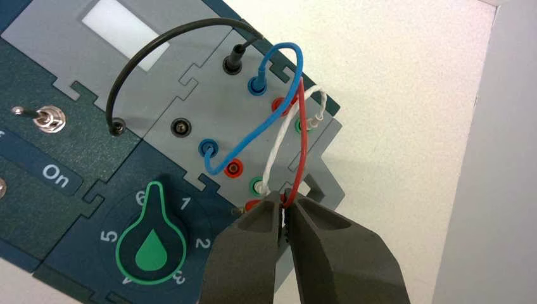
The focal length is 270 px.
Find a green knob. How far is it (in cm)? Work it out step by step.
Location: (151, 242)
Edges: (132, 224), (185, 253)
Apparent span = sqrt((185 - 132)^2 + (253 - 224)^2) = 60 px
Actual span ≈ 3.7 cm
Distance = focal length * actual span / apparent span = 270 * 3.7 / 60 = 16.6 cm
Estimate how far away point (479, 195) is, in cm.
32.4
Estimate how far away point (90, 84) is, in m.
0.17
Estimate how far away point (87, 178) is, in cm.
17.3
